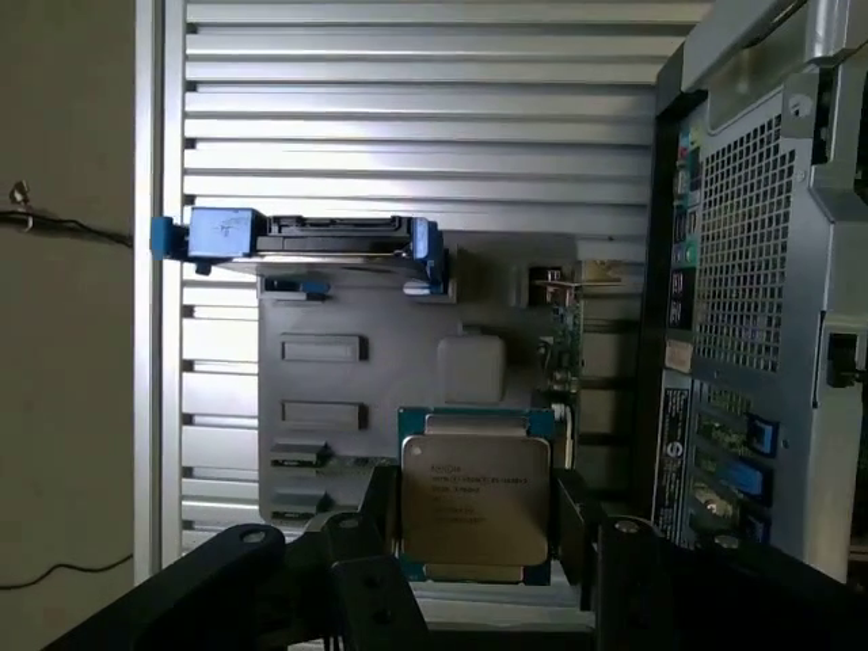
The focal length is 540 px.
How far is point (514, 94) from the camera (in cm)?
35.5
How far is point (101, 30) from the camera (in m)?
1.228
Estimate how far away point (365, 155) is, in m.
0.365
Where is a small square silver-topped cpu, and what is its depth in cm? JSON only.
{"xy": [475, 491], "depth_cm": 13.6}
